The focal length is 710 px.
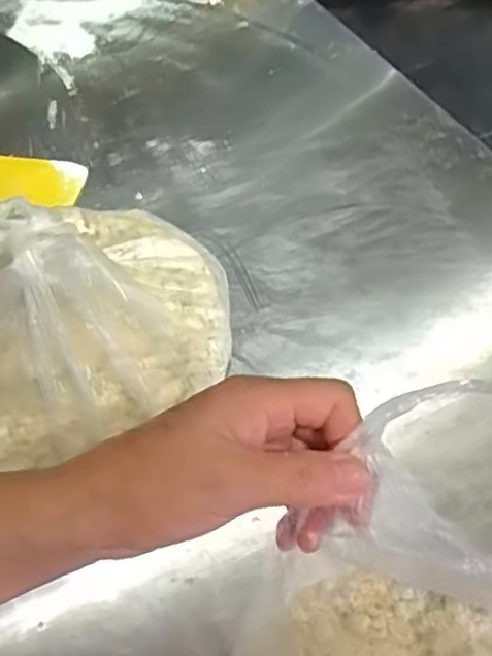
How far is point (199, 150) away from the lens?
853mm

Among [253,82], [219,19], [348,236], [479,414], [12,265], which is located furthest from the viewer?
[219,19]

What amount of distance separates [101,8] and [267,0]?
232 millimetres

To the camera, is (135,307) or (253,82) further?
(253,82)

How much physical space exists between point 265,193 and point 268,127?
0.339 feet

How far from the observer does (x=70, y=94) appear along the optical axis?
0.910 meters

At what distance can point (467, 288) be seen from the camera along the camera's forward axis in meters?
0.745

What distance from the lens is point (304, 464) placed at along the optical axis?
0.970 ft

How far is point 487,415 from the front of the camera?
0.682 m

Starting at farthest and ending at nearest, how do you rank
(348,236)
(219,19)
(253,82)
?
(219,19) → (253,82) → (348,236)

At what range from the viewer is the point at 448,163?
33.40 inches

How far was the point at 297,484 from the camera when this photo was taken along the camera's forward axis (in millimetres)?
293

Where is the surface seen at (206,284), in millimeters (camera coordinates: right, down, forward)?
(-38, -42, 678)

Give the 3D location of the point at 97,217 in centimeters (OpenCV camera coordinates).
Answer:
(-15.2, -11.3, 71.9)

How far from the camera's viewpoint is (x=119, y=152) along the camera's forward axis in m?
0.856

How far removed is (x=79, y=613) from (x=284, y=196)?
48.6cm

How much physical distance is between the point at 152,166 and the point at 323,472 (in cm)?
61.6

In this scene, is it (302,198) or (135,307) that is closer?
(135,307)

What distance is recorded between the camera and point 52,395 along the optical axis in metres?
0.608

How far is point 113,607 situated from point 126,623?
0.017 metres

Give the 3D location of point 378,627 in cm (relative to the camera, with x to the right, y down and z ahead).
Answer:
(7.4, 16.9, 41.2)

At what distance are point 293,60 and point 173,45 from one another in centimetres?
16.8
